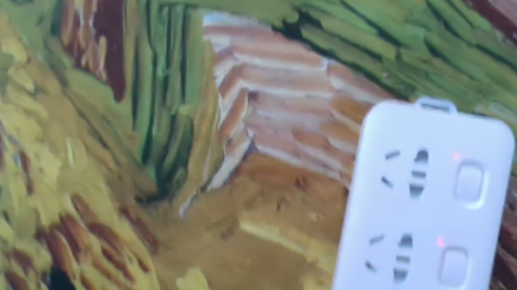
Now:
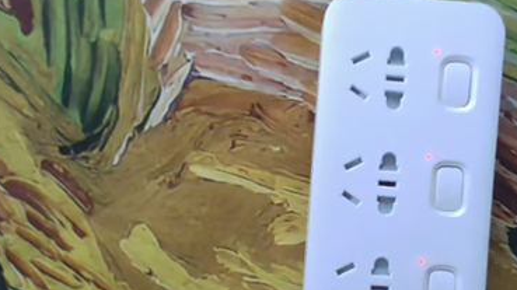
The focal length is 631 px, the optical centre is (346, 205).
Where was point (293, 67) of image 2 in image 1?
[335, 151]
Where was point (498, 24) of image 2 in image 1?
[509, 138]
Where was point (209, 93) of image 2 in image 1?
[263, 165]
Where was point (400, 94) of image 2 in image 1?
[421, 187]
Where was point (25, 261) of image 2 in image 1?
[97, 287]
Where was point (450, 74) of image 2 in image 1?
[465, 175]
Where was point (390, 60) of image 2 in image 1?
[416, 159]
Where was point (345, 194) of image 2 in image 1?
[367, 263]
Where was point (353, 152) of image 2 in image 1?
[378, 229]
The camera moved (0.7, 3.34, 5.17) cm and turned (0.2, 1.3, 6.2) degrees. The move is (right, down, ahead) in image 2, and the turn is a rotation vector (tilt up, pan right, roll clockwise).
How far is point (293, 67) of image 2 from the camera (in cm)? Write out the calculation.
Same point in image 1: (335, 151)
Lens distortion: small
Corrected for the turn = (335, 151) rotated by (-0.2, -1.3, -6.2) degrees = (315, 155)
Shift in y = 155 − 67 = 88 px
Pixels from centre = 155 − 205 = -50 px
Depth = (focal length × move down − pixels from centre × move ahead) ÷ shift = (631 × 3.34 − (-50) × 5.17) ÷ 88 = (2107.54 − (-258.5)) ÷ 88 = 2366.04 ÷ 88 = 26.9 cm
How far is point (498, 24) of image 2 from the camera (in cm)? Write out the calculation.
Same point in image 1: (509, 138)
Lens distortion: small
Corrected for the turn = (509, 138) rotated by (-0.2, -1.3, -6.2) degrees = (486, 124)
Shift in y = 124 − 24 = 100 px
Pixels from centre = 124 − 205 = -81 px
Depth = (focal length × move down − pixels from centre × move ahead) ÷ shift = (631 × 3.34 − (-81) × 5.17) ÷ 100 = (2107.54 − (-418.77)) ÷ 100 = 2526.31 ÷ 100 = 25.3 cm
